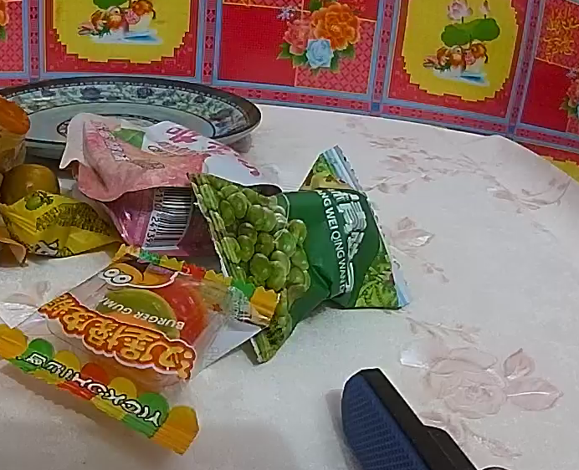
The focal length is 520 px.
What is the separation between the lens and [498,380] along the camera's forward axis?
0.14m

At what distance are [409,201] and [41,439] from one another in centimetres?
20.3

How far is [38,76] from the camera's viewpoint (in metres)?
0.38

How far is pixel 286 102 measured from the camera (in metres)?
0.42

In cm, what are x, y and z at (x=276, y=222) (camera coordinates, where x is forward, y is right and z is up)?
(14.2, -0.4, 0.3)

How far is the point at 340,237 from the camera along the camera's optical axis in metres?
0.15

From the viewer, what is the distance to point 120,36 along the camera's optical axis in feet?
1.24

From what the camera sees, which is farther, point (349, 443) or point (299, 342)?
point (299, 342)

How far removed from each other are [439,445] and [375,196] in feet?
0.57

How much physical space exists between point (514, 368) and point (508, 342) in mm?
13

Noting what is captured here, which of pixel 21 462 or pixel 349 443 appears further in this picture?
pixel 349 443

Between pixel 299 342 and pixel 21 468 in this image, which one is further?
pixel 299 342

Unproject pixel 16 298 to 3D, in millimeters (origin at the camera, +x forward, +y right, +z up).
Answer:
(139, -82, -20)

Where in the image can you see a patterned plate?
(131, 112)

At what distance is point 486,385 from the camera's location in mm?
140

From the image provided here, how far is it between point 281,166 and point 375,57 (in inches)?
7.76

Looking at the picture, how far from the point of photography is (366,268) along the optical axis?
16.1cm

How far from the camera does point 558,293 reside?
7.60 inches
